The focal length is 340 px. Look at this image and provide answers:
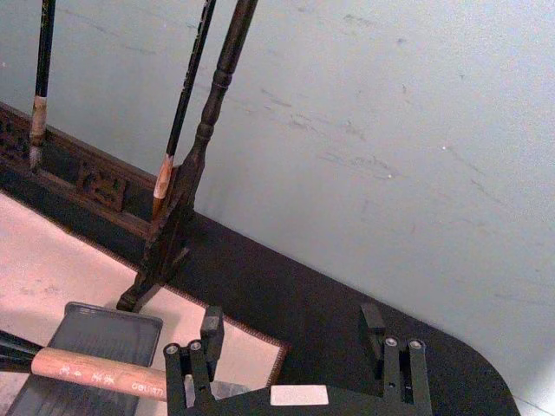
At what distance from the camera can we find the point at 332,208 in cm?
42.9

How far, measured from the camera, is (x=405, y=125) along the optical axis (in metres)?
0.373

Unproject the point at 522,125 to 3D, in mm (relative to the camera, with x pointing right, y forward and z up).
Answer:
(251, 343, 84)

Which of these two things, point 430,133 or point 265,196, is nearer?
point 430,133

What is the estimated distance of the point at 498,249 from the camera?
391 millimetres

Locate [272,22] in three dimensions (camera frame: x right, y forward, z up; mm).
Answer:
(-3, 374, 205)

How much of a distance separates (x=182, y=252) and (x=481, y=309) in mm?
369

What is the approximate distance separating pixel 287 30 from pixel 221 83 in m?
0.174

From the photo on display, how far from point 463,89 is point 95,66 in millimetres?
450

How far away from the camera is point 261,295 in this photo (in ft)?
1.232

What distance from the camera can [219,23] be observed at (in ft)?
1.278

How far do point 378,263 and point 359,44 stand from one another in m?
0.260

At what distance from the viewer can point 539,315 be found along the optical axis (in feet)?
1.325

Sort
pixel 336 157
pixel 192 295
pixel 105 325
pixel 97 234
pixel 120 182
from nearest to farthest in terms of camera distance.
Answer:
pixel 105 325, pixel 120 182, pixel 192 295, pixel 97 234, pixel 336 157

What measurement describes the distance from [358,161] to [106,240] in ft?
0.960

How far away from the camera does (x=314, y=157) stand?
413 millimetres

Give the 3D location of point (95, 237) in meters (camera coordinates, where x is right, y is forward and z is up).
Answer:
(-0.189, 0.358, -0.030)

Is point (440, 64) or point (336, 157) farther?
point (336, 157)

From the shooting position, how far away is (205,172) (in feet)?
1.510

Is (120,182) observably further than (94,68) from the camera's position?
No

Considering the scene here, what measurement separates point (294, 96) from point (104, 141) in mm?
285

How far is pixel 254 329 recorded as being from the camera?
1.060 feet

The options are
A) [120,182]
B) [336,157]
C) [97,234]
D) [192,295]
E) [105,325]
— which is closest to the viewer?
[105,325]
